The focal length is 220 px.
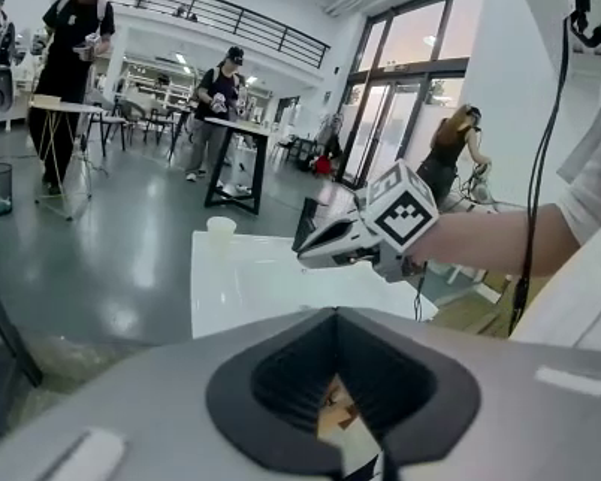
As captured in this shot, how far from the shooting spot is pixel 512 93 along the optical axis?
1.478 meters

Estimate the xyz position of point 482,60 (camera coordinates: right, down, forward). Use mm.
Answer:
(2206, -2197, 1676)

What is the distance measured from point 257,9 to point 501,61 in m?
5.598

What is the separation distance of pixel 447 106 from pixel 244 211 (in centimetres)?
315.3

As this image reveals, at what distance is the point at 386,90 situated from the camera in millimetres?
3489

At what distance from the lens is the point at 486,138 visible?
184.6 cm

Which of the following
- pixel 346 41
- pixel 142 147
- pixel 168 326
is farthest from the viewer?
pixel 346 41

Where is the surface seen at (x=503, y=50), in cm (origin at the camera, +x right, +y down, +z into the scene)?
(234.9, -221.0, 140.9)

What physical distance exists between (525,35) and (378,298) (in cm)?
339.5

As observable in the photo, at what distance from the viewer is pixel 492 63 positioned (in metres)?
1.575

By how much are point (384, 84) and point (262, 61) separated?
3.152m

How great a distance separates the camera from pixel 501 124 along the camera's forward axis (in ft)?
5.465

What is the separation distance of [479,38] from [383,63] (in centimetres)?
229.2

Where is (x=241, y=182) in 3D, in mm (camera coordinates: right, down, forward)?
(-761, -712, 2802)

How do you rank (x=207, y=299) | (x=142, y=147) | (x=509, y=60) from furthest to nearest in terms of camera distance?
1. (x=142, y=147)
2. (x=509, y=60)
3. (x=207, y=299)

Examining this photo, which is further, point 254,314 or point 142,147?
point 142,147

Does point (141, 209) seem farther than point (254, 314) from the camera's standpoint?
Yes

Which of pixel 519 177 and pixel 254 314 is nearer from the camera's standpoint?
pixel 254 314

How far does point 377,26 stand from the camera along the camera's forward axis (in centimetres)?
362.9

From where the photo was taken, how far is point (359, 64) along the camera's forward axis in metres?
4.249

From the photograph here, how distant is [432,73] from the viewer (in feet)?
8.465

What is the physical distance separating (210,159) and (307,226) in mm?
2184

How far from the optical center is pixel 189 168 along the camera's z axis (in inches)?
96.24
